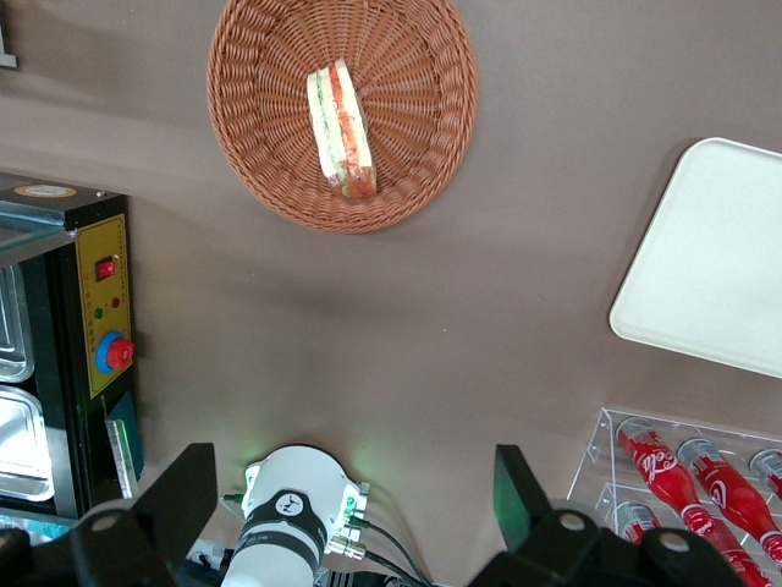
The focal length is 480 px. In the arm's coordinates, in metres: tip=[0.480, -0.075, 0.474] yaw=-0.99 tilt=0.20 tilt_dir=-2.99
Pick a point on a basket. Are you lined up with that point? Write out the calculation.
Basket: at (422, 182)
Spot straight below the gripper: (413, 213)
Gap right in the image ≈ 0.011 m
Gap up in the image ≈ 0.043 m
Image right, in the arm's axes = (cos(yaw), sin(yaw)) = (cos(-0.99), sin(-0.99)) = (0.549, -0.836)
Image up, in the arm's axes = (-sin(yaw), cos(yaw)) = (0.836, 0.549)
Move = gap right × image right + gap up × image up = 0.011 × (0.549, -0.836) + 0.043 × (0.836, 0.549) = (0.042, 0.014) m
Goal = tip + move = (0.480, -0.075) + (0.042, 0.014) = (0.522, -0.061) m
Distance to move = √(0.042² + 0.014²) = 0.044 m
Lined up (within 0.02 m)? 0.044 ≥ 0.02, so no
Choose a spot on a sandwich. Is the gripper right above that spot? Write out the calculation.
Sandwich: at (340, 129)
Spot straight below the gripper: (413, 213)
Gap right in the image ≈ -0.071 m
Gap up in the image ≈ 0.104 m
Image right, in the arm's axes = (cos(yaw), sin(yaw)) = (cos(-0.99), sin(-0.99)) = (0.549, -0.836)
Image up, in the arm's axes = (-sin(yaw), cos(yaw)) = (0.836, 0.549)
Move = gap right × image right + gap up × image up = -0.071 × (0.549, -0.836) + 0.104 × (0.836, 0.549) = (0.048, 0.116) m
Goal = tip + move = (0.480, -0.075) + (0.048, 0.116) = (0.528, 0.041) m
Distance to move = √(0.048² + 0.116²) = 0.126 m
Lined up (within 0.02 m)? 0.126 ≥ 0.02, so no
